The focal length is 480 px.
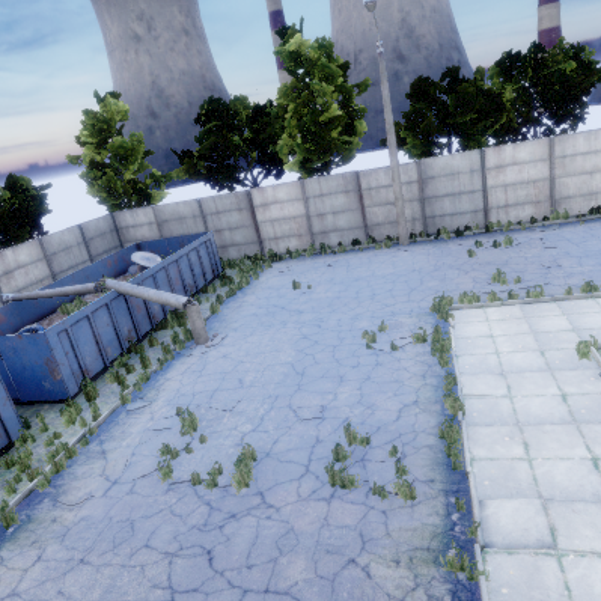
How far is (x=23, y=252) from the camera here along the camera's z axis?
21565mm

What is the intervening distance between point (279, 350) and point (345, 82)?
16.3 m

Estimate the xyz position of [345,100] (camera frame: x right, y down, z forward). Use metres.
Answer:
(2.30, -10.20, 24.42)

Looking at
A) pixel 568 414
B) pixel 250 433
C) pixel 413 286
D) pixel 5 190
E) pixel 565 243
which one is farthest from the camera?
pixel 5 190

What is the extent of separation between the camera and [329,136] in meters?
23.2

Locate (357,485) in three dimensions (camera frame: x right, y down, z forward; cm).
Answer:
(102, 330, 862)

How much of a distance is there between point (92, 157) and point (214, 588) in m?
27.8

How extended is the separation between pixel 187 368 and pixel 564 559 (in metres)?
10.9

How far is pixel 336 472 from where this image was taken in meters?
8.71

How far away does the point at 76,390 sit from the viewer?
14.2 m

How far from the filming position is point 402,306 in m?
16.1

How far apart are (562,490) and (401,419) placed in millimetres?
3323

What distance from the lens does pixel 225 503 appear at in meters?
8.90

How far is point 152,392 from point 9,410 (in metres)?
3.47

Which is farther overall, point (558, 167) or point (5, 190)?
point (5, 190)

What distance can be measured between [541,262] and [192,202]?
17.5 m

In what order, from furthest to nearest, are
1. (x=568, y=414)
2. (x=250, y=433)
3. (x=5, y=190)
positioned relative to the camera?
(x=5, y=190) > (x=250, y=433) > (x=568, y=414)

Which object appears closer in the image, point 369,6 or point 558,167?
point 369,6

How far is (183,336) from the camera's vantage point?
1737cm

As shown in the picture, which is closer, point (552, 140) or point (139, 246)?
point (552, 140)

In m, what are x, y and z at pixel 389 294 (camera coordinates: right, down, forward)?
(3.22, -0.24, 17.42)

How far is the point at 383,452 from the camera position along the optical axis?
30.7 feet

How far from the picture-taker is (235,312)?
1880 centimetres
